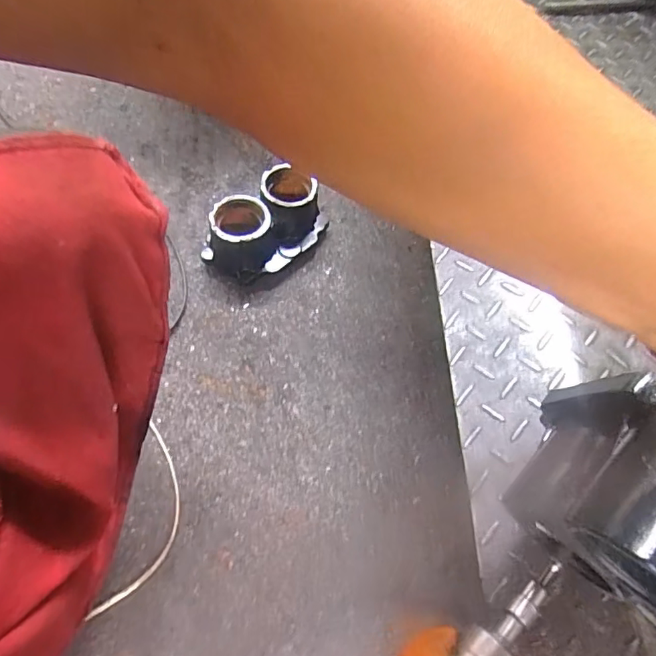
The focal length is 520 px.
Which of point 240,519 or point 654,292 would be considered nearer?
point 654,292

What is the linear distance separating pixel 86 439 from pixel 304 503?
1.023ft

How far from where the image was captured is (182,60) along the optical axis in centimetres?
17.4

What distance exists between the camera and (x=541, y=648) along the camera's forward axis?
35.9 cm

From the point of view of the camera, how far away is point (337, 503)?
67.0 cm

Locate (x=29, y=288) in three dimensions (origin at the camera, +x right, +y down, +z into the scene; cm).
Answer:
(-20.4, -2.7, 35.8)

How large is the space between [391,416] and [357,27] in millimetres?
617

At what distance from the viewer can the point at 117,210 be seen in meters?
0.374

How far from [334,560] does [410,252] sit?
0.488m

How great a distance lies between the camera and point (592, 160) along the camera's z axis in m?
0.165

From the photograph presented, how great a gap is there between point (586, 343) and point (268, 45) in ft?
1.306

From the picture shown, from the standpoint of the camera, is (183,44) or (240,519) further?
(240,519)

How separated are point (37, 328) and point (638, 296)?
0.373 m

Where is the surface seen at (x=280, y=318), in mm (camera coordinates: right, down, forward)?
(-72, -15, 789)

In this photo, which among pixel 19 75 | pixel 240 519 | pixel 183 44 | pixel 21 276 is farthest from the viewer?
pixel 19 75

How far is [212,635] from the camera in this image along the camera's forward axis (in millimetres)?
589

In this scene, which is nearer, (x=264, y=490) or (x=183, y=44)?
(x=183, y=44)

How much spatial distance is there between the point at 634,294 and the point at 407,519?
1.812ft

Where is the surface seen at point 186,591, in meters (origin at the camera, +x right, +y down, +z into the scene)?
(-0.164, 0.305, 0.607)

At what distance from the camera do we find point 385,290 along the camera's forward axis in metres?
0.828

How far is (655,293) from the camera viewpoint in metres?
0.175

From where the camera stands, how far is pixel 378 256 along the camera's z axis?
86.4 cm

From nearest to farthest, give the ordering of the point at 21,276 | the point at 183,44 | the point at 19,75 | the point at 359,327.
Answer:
the point at 183,44 → the point at 21,276 → the point at 359,327 → the point at 19,75
